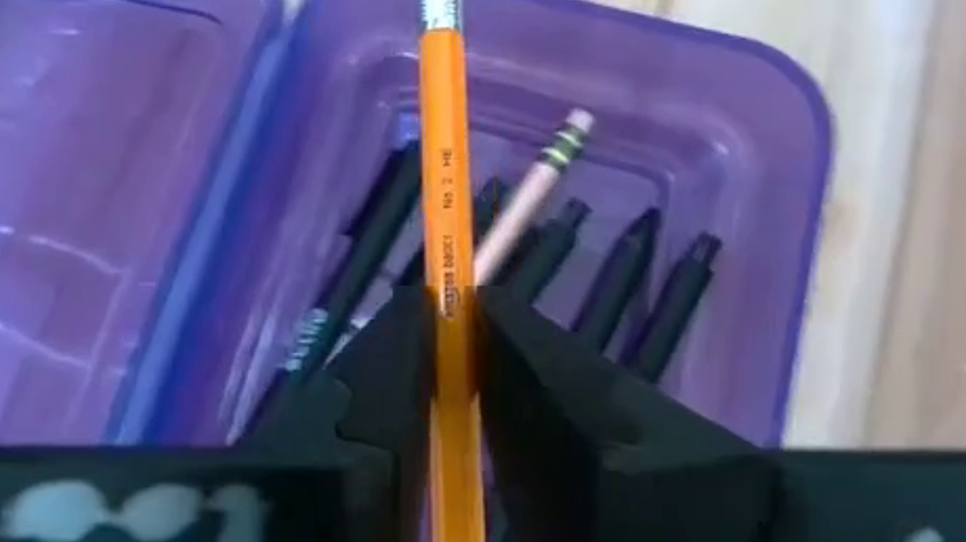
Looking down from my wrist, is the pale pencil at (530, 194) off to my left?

No

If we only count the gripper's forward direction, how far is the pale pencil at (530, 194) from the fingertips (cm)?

7.7

